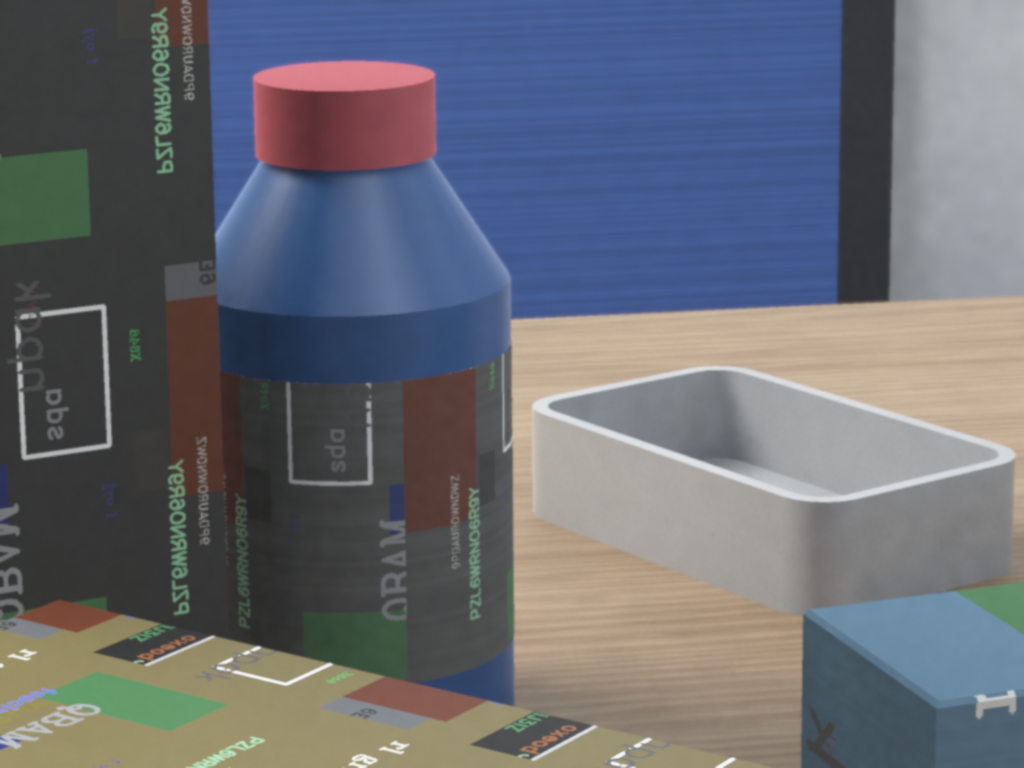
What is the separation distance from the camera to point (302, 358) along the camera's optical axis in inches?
20.78

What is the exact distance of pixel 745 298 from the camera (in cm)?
233.7

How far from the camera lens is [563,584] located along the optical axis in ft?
2.103

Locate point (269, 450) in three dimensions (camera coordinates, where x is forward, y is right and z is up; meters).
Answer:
(0.534, -0.040, -0.011)

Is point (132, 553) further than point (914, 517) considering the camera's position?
No

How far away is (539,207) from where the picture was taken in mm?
2296

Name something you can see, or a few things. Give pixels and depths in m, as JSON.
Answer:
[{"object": "tray", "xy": [763, 520], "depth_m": 0.624}]

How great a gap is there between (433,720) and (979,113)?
2693 mm

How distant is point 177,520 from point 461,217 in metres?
0.082

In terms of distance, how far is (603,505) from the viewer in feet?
2.180

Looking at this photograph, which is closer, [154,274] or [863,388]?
[154,274]

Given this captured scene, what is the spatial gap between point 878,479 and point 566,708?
128 mm

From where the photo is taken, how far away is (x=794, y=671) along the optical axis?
1.940 ft

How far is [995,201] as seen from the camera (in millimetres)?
3054

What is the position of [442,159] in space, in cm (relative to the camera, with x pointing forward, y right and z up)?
(227.6, -4.8, 15.6)

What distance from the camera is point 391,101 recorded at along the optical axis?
1.743 ft

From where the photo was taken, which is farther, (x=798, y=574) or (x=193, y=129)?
(x=798, y=574)

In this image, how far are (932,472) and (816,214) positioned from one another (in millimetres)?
1677
